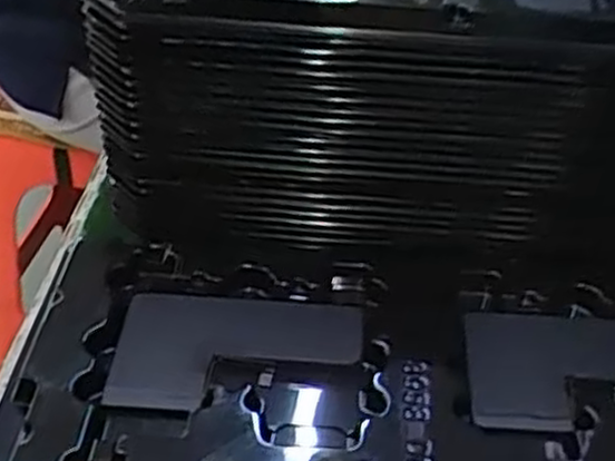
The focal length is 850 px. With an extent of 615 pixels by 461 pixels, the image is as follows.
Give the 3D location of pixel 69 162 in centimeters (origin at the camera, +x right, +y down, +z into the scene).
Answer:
(-26.8, -7.7, 97.4)

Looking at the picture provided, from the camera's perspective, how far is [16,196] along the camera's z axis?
3.556ft

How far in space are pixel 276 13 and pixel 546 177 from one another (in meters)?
0.137

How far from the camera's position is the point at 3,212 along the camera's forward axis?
112.0 centimetres

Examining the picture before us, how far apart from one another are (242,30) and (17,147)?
2.453ft

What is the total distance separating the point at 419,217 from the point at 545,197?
0.056 metres

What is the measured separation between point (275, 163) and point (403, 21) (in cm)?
8.8

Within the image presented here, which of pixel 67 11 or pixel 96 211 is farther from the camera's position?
pixel 67 11

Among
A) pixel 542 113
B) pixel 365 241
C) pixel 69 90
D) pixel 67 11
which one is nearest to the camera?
pixel 542 113

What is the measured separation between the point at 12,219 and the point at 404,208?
85.4cm

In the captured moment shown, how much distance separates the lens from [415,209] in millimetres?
383

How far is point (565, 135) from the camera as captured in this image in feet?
1.177

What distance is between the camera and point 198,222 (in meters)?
0.406

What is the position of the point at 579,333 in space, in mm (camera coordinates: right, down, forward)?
(111, 42, 346)

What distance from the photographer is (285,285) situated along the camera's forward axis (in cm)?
35.8

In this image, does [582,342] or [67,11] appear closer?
[582,342]

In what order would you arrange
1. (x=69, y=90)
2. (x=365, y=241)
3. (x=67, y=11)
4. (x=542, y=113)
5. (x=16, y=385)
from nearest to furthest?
(x=16, y=385) < (x=542, y=113) < (x=365, y=241) < (x=67, y=11) < (x=69, y=90)

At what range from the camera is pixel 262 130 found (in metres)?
0.368

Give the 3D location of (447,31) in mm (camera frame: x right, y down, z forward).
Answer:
(54, -77, 328)

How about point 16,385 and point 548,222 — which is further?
point 548,222

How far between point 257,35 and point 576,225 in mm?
164

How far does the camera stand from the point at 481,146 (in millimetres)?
366

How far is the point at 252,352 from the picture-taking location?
0.337m
